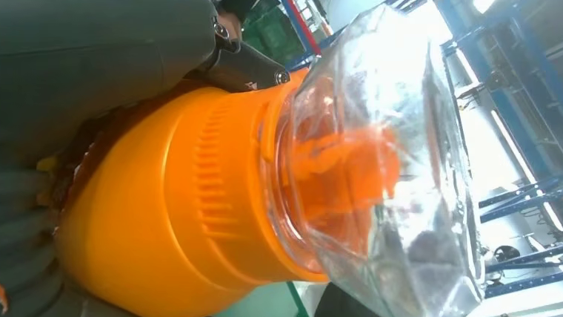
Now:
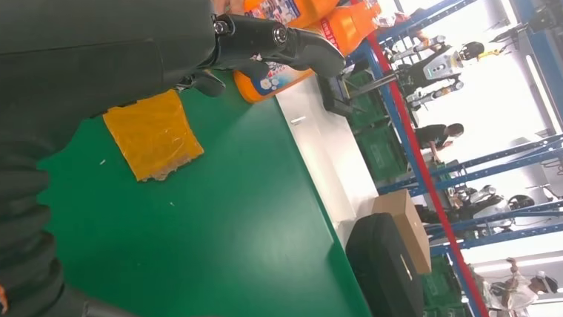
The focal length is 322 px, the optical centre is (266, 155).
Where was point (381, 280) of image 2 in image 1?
out of view
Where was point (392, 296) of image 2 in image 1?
out of view
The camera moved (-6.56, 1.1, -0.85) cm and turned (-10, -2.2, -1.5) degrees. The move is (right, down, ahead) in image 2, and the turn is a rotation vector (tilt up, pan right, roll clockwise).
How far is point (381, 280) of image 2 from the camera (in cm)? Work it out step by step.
Same point in image 1: out of view, so can't triangulate
Depth ~ 75.3 cm
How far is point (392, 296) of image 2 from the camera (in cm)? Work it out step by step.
Same point in image 1: out of view, so can't triangulate
Depth ~ 75.5 cm
